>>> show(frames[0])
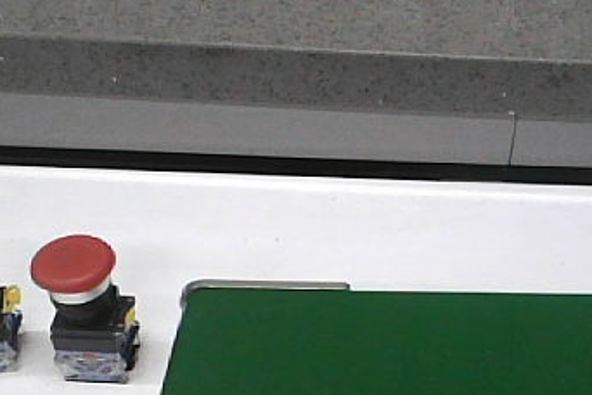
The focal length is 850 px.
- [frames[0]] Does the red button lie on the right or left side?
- left
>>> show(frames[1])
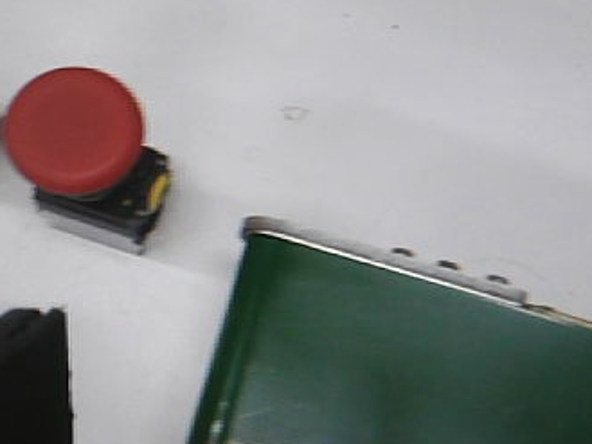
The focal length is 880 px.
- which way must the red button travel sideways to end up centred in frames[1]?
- right
